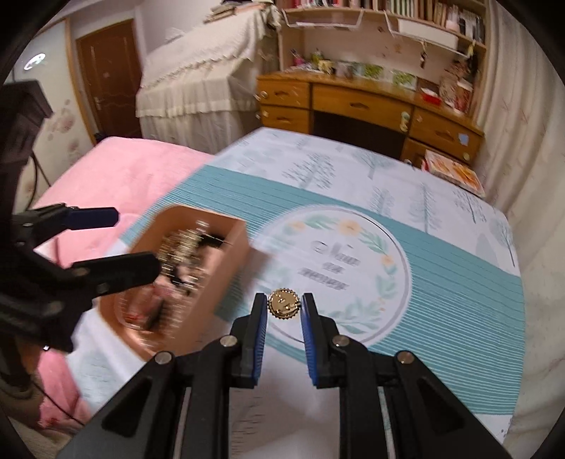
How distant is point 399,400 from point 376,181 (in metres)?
0.367

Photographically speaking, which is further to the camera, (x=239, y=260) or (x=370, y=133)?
(x=370, y=133)

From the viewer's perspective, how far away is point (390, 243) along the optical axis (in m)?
0.264

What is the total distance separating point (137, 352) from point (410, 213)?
15.66 inches

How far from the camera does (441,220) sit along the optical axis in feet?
0.947

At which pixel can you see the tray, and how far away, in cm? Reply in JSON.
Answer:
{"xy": [226, 268], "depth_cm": 22.0}

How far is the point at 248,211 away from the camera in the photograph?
0.315 m

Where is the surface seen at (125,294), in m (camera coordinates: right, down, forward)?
(-0.204, 0.066, 0.219)

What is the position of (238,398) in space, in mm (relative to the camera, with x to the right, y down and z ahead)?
(-42, 143, 160)

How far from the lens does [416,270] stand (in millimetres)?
235

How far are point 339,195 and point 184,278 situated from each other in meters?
0.255

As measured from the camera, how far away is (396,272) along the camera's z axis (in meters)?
0.237

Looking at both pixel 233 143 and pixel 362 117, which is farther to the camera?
pixel 233 143

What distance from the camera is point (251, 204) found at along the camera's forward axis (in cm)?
32.4

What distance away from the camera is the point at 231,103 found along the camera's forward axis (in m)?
1.055

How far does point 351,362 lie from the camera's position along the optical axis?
0.066 metres

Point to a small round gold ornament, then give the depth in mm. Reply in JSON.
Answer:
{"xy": [283, 303], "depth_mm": 120}

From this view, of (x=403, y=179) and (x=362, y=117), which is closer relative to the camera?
(x=403, y=179)

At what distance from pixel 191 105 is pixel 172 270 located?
1473 millimetres
